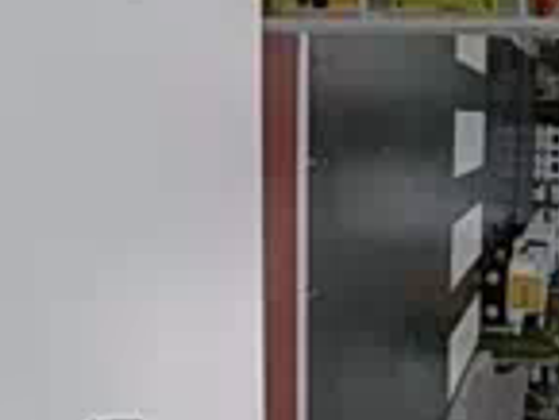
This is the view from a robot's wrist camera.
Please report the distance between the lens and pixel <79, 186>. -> 1.4 feet.
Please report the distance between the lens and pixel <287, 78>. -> 10.0 feet.
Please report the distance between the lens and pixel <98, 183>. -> 1.4 feet.
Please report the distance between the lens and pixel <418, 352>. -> 17.4 feet.
